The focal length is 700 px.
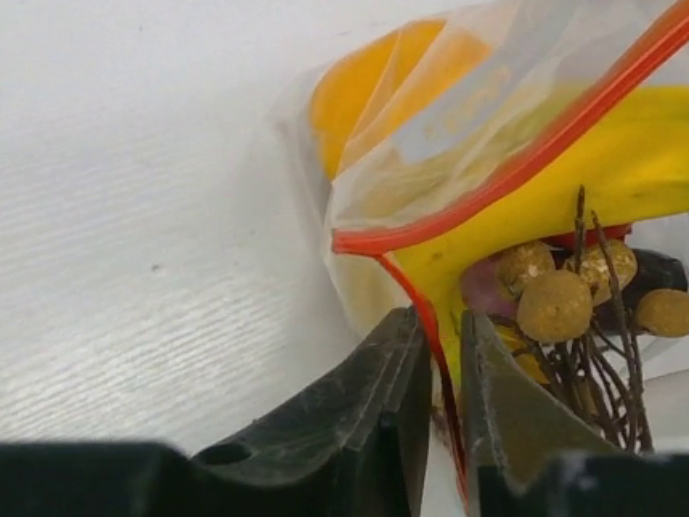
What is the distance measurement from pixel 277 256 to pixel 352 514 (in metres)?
0.266

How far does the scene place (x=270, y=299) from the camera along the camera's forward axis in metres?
0.330

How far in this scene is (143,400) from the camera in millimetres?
312

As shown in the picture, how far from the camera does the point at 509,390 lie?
0.308ft

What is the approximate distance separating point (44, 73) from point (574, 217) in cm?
25.1

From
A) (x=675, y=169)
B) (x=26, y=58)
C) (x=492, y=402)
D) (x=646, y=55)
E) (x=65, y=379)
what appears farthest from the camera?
(x=26, y=58)

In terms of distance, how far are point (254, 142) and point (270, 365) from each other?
10.7cm

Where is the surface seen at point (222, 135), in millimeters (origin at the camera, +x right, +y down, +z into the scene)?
(-56, -58, 345)

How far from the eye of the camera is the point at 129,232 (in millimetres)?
328

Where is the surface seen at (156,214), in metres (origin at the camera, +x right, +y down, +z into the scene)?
(-0.082, -0.020, 0.331)

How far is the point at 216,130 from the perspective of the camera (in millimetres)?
345

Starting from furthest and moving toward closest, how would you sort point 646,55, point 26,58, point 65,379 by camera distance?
1. point 26,58
2. point 65,379
3. point 646,55

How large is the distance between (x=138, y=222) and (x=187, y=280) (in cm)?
3.3

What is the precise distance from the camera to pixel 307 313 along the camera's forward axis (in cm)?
33.1

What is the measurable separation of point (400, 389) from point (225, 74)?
0.280m

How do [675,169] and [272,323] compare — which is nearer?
[675,169]

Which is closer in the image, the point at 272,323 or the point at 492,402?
the point at 492,402

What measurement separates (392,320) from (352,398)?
0.129 ft

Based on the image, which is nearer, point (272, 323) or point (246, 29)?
point (272, 323)

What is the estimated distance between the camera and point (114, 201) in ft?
1.082

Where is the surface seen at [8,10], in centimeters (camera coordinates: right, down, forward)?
(-15.0, -11.3, 34.2)

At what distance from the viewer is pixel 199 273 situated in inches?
12.91

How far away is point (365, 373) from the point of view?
0.104 m
